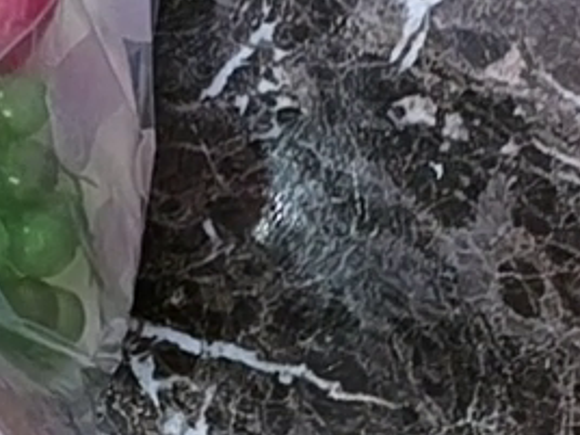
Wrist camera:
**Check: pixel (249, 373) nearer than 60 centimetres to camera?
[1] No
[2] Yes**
[2]

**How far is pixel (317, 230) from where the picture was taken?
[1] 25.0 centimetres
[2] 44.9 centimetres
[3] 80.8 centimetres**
[1]

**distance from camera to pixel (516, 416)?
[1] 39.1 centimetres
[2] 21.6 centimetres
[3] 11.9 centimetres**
[2]

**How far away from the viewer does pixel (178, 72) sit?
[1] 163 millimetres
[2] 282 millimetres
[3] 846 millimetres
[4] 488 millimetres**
[2]

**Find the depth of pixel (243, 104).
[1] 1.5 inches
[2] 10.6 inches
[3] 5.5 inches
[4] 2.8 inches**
[2]

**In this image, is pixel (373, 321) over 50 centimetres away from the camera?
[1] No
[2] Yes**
[1]

